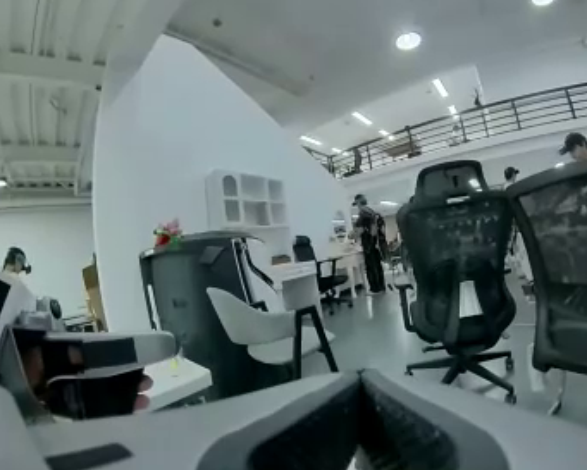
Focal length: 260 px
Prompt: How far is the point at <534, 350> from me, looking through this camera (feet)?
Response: 1.7 ft

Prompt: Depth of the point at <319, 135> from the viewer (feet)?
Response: 26.4 ft

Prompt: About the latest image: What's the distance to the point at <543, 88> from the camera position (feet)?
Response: 11.3 ft

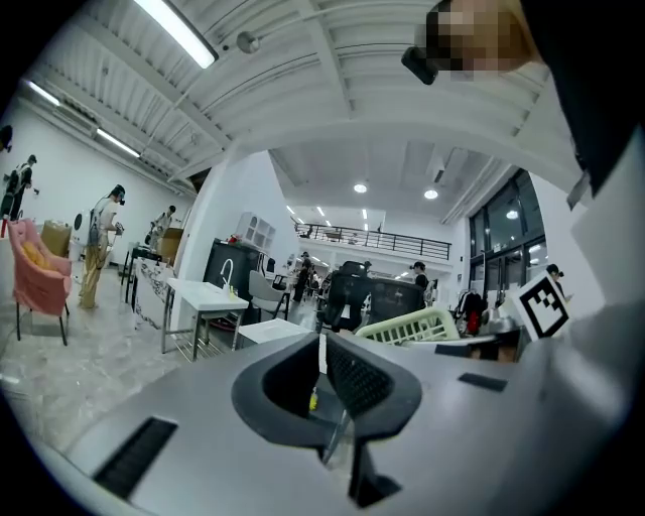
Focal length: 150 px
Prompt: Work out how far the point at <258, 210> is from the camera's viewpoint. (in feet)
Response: 11.4 ft

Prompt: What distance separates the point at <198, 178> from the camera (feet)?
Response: 9.2 ft

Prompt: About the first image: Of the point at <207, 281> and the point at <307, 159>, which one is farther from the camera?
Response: the point at <307, 159>

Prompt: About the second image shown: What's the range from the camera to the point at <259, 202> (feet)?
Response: 11.4 ft

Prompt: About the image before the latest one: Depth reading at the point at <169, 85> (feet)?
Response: 9.0 ft

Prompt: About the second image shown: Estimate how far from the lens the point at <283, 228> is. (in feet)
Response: 15.1 ft

